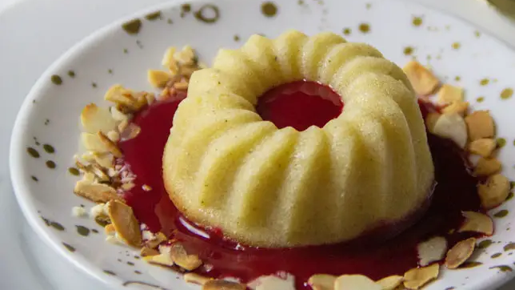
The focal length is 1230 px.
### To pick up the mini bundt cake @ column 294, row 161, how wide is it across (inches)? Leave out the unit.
2.7

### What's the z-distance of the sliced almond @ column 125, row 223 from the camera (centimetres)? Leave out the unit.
32.2

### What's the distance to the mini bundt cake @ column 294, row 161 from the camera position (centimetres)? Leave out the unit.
32.0

